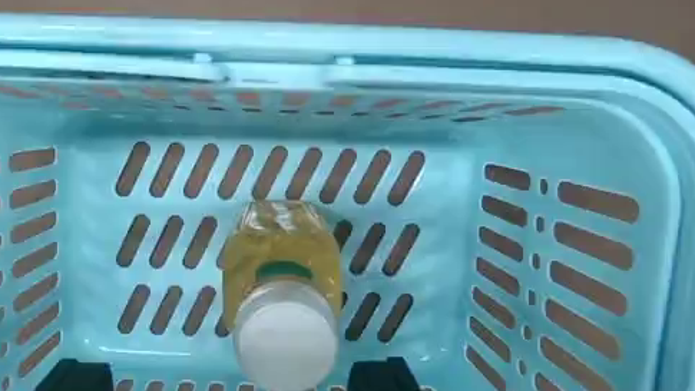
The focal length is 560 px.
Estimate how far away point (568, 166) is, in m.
0.251
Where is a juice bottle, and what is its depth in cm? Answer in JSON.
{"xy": [283, 261], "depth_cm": 25.0}
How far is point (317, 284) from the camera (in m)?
0.241
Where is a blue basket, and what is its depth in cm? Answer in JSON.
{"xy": [30, 182], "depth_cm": 30.9}
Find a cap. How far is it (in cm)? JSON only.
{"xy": [285, 330], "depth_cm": 20.5}
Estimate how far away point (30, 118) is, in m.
0.294
